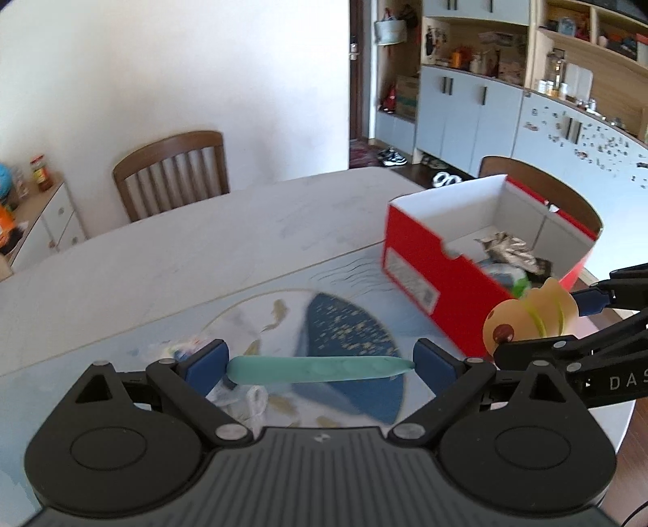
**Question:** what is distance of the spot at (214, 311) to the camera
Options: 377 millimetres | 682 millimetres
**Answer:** 377 millimetres

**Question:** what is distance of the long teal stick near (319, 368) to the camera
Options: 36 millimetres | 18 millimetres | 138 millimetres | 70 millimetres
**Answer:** 138 millimetres

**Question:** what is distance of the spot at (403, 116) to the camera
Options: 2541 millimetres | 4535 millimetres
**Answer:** 2541 millimetres

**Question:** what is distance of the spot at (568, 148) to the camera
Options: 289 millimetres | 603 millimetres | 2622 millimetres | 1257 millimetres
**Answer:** 1257 millimetres

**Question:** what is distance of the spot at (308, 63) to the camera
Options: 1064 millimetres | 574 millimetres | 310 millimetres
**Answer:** 1064 millimetres

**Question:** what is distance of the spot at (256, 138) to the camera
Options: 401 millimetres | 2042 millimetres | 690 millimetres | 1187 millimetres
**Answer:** 1187 millimetres

